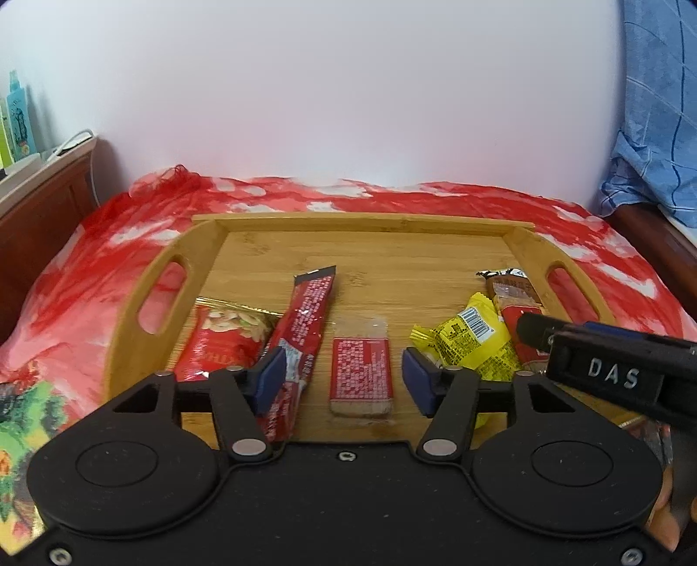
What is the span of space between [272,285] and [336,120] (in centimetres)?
31.7

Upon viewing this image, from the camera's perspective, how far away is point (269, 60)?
15.49 inches

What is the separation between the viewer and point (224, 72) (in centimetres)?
39.8

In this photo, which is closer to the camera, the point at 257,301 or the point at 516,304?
the point at 516,304

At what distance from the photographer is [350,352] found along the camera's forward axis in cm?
20.0

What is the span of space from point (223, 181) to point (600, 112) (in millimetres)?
685

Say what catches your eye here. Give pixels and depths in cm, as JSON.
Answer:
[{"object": "yellow packet", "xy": [475, 344], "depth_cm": 19.2}, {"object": "bamboo tray", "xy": [244, 261], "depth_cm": 28.6}, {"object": "red biscuit pack", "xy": [360, 375], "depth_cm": 18.6}, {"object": "red blanket", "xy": [87, 270], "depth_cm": 30.1}, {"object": "brown seed pack", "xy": [522, 284], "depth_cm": 23.9}, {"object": "red nut bag", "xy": [222, 344], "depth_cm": 16.6}]

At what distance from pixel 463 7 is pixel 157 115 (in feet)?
1.69

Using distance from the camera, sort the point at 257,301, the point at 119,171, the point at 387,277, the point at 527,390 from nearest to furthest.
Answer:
1. the point at 527,390
2. the point at 257,301
3. the point at 387,277
4. the point at 119,171

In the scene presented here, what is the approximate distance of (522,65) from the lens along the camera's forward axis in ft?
1.25

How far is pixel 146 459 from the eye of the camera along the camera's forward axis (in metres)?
0.05

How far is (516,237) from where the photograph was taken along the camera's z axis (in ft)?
1.03

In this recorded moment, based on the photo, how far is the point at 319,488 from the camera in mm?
50

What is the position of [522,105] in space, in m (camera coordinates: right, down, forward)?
(0.288, -0.278, 0.423)

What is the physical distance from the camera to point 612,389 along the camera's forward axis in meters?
0.09

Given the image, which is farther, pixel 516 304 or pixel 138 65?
pixel 138 65

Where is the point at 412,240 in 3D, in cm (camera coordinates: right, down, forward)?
(6.6, -3.4, 31.9)

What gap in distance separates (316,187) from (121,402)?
0.43 metres
